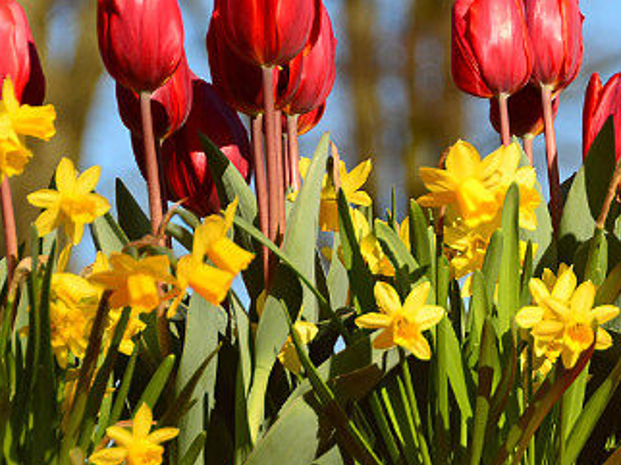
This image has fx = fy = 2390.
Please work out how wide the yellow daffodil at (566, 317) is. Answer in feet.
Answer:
0.2 ft
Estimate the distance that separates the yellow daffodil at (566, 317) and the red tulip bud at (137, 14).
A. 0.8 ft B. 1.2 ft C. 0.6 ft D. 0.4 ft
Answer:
B.
